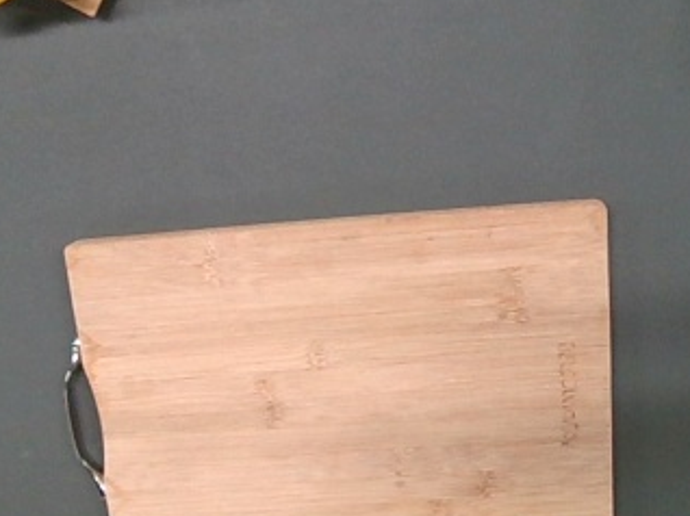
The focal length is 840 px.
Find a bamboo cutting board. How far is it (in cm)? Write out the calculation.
Location: (343, 397)
Edge pixels: (99, 418), (608, 381)
Span in the image = √((608 - 99)² + (418 - 381)²) = 510 px
Actual span ≈ 32.6 cm
Depth = focal length × actual span / span in the image = 840 × 32.6 / 510 = 53.7 cm
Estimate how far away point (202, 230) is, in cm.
51.9
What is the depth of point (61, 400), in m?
0.555
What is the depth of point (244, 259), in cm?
51.8
